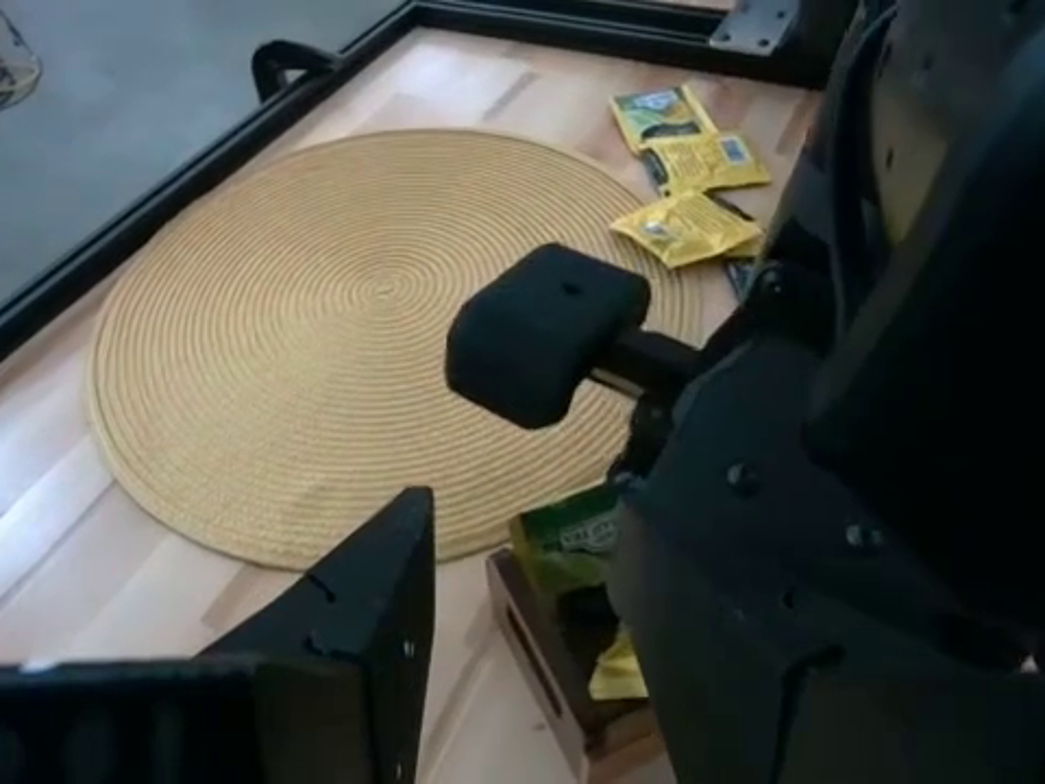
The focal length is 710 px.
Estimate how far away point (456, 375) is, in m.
0.197
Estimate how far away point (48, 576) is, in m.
0.333
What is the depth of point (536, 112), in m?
0.557
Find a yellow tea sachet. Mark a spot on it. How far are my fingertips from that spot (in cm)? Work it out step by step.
Where the fingertips would meet: at (535, 521), depth ≈ 11.0 cm
Yellow tea sachet: at (665, 112), depth ≈ 53.2 cm
Ahead = object depth − fingertip depth = 53.2 − 11.0 = 42.2 cm
Right of the fingertips ≈ 13.8 cm
Down from the fingertips ≈ -23.6 cm
Distance = √(ahead² + right² + down²) = √(42.2² + 13.8² + (-23.6)²) = 50.3 cm
